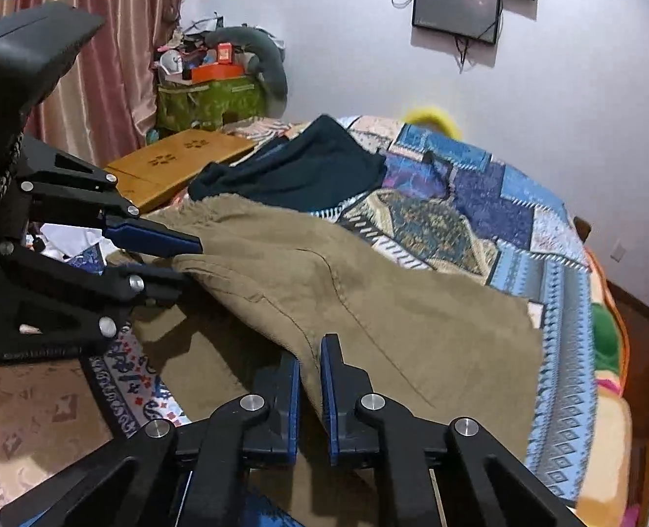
> Of the cluttered green bag @ column 207, row 97 and pixel column 450, row 203, which lies nearer to the camera? Return JSON.
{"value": "pixel column 450, row 203"}
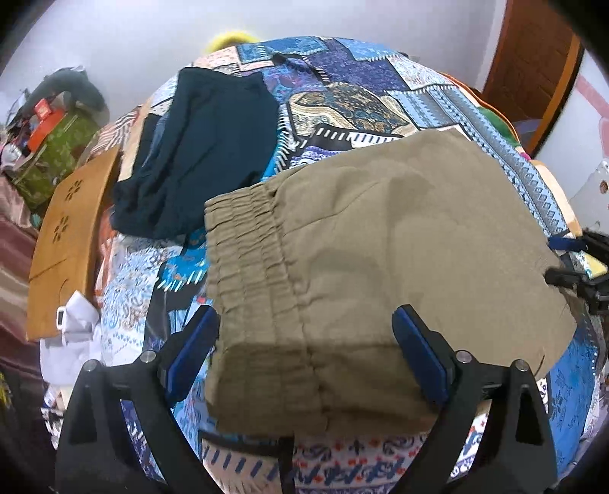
> Of the patchwork bedspread @ column 365, row 99 and pixel column 383, row 379, which lies nearer to the camera? Return JSON.
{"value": "pixel column 383, row 379"}
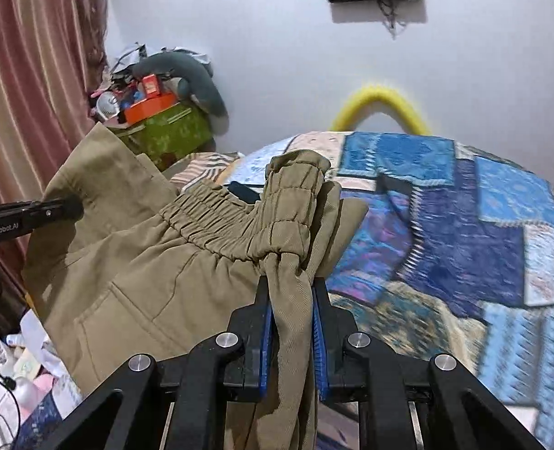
> Of pixel column 447, row 91 and the blue patchwork quilt @ column 479, row 235, which lies nearer to the camera? Return JSON.
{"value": "blue patchwork quilt @ column 479, row 235"}
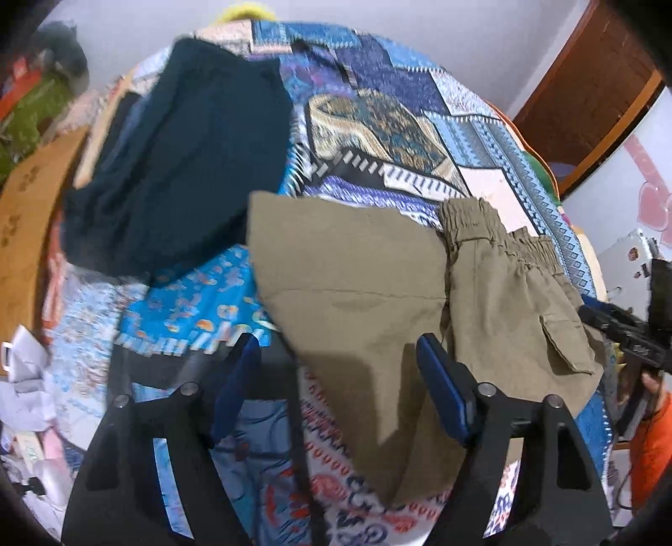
> Of the dark garment @ column 181, row 168 and pixel column 461, row 192, which lies nearer to the camera? Return JSON.
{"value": "dark garment @ column 181, row 168"}
